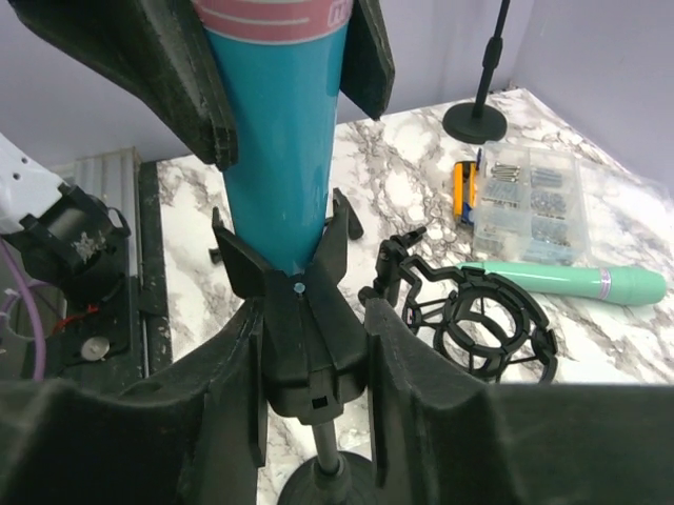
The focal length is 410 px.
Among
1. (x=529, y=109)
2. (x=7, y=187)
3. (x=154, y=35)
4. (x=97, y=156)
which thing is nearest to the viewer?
(x=154, y=35)

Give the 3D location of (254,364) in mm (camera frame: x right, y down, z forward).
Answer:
(-20, 26, 99)

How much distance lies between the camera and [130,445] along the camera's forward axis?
0.05m

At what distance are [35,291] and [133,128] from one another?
0.30 metres

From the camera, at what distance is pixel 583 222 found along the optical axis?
1.867 ft

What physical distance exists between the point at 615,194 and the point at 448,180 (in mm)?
249

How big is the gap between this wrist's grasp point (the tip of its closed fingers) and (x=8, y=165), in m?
0.38

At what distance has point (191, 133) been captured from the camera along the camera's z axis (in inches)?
3.36

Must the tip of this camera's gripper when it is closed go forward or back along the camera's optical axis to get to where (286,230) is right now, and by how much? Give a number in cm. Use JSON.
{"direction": "back", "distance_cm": 1.8}

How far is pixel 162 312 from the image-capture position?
0.50 meters

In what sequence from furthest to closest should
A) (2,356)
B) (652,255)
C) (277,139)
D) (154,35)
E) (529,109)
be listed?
(529,109), (652,255), (2,356), (277,139), (154,35)

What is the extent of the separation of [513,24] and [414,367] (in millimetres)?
874

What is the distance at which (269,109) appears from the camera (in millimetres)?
94

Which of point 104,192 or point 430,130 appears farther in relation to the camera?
point 430,130

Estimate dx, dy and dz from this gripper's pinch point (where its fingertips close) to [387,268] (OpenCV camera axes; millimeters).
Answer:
(41, -9, 160)

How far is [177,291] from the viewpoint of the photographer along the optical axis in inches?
20.24

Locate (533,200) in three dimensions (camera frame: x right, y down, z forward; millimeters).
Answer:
(281, -79, 597)

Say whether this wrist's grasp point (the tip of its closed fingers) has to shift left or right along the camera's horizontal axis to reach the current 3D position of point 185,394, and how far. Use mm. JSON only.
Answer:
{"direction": "left", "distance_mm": 19}

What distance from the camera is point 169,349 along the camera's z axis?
46.5cm

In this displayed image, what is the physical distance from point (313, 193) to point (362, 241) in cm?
44.1

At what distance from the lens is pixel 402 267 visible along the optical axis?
0.29 meters

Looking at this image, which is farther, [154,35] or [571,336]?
[571,336]

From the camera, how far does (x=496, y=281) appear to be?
0.933 feet

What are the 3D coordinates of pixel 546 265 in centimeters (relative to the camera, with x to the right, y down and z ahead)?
(24.7, 1.3, 49.3)

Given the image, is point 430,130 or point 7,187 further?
point 430,130

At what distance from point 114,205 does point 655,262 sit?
756 mm

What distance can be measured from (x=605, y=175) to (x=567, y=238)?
0.17m
